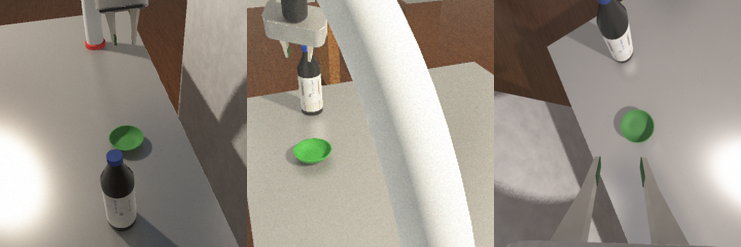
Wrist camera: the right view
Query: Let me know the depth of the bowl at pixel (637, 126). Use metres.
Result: Close to 0.428 metres.
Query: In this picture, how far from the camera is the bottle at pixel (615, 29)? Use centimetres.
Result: Looks like 28.6 centimetres.
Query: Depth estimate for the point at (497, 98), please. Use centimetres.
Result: Roughly 61.7 centimetres.
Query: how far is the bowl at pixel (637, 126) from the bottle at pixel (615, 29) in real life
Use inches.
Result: The distance is about 10.1 inches.
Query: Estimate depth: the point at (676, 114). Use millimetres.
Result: 410 millimetres, roughly.
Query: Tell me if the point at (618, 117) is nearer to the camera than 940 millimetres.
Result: yes
